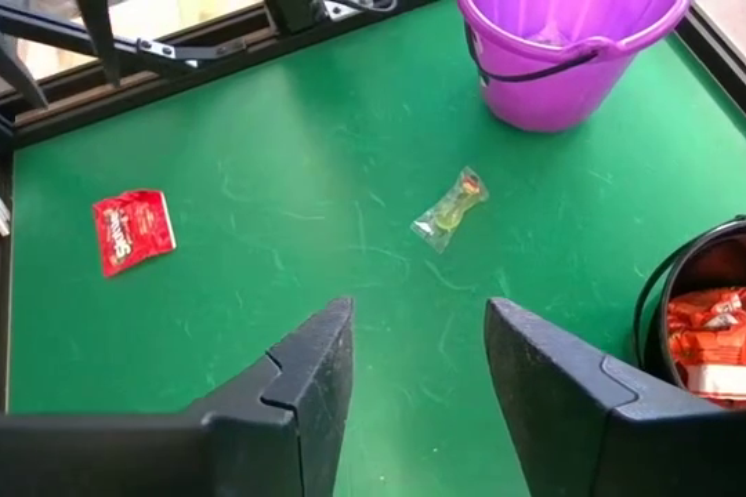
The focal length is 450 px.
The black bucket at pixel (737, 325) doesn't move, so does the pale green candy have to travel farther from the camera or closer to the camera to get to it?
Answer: Closer
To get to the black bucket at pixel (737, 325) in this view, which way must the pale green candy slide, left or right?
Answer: Right
